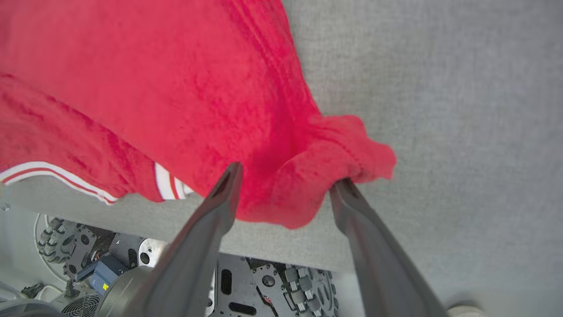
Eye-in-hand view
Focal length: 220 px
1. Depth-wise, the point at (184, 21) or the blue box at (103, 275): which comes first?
point at (184, 21)
